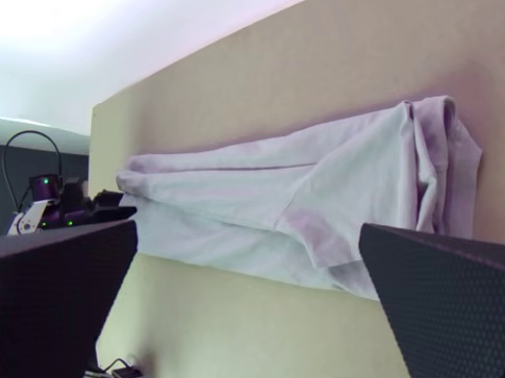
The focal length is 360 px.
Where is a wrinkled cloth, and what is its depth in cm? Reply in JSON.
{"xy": [256, 208], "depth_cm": 45.2}
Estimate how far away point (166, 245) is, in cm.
59.7
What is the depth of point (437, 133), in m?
0.288
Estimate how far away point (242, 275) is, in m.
0.476
